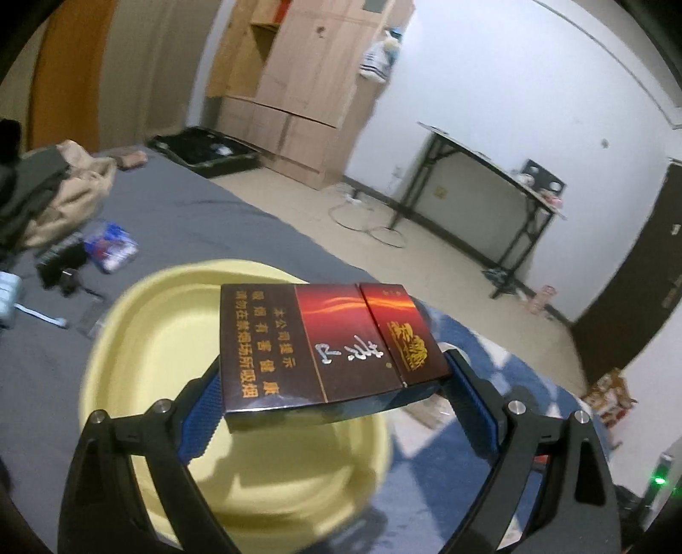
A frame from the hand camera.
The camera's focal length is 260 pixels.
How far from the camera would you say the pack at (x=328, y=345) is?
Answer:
about 93 mm
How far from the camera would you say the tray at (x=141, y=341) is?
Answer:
about 185 mm
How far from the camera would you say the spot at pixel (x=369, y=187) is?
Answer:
about 1950 mm
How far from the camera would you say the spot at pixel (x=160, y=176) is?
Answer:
about 360 mm
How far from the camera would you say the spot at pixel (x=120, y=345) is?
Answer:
about 160 mm
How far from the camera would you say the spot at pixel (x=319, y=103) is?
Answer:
about 1330 mm
